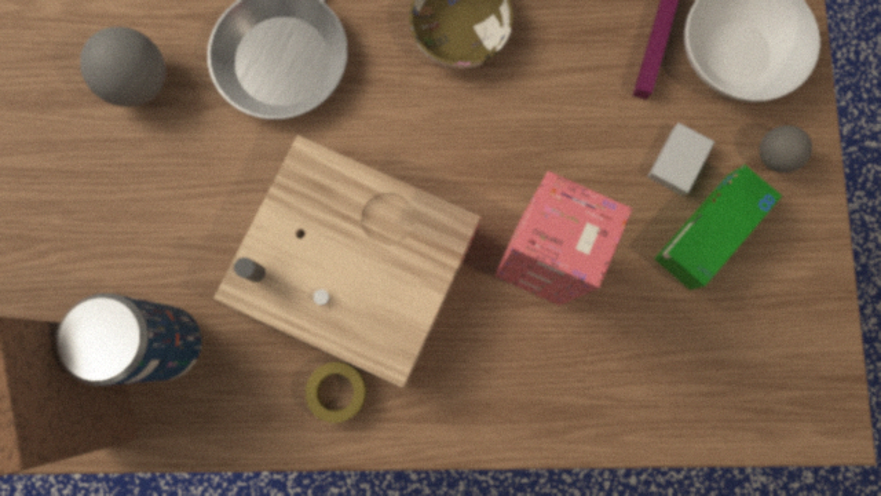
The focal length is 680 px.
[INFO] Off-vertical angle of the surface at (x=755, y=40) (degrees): 90°
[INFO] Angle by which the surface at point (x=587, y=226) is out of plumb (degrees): 90°
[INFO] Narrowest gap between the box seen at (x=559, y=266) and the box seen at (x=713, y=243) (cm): 6.3 cm
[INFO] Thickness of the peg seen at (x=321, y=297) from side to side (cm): 1.2 cm
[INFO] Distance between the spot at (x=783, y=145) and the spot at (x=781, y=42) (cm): 11.9 cm
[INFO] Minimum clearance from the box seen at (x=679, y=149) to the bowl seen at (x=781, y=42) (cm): 4.0 cm
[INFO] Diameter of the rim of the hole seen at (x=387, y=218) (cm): 4.5 cm
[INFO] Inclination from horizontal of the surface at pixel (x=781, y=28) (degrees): 37°
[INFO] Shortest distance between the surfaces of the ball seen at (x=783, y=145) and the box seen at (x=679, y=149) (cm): 4.0 cm
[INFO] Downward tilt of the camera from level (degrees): 81°
